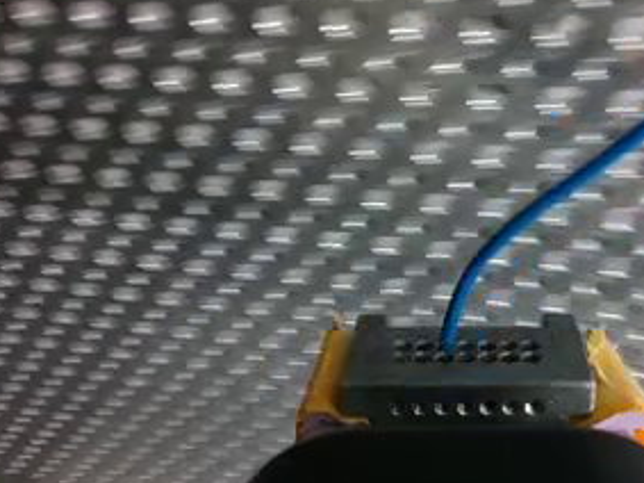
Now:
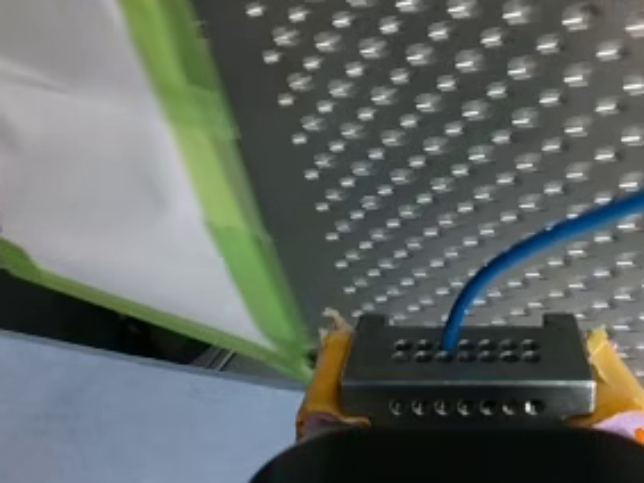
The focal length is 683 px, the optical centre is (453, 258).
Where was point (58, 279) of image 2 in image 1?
out of view
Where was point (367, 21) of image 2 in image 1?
out of view
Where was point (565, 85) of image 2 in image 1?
out of view
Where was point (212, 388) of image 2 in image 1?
out of view
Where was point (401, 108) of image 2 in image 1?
out of view
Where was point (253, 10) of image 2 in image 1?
out of view
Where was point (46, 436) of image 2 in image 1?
out of view
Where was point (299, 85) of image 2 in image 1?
out of view
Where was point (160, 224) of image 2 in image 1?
out of view
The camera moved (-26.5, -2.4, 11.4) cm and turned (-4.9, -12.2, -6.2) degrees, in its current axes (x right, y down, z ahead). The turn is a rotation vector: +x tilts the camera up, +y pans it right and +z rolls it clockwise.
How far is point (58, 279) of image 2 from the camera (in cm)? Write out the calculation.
Same point in image 1: out of view, so can't triangulate
Estimated depth ≈ 57.3 cm
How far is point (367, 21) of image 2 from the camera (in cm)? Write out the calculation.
Same point in image 1: out of view, so can't triangulate
Estimated depth ≈ 25.6 cm
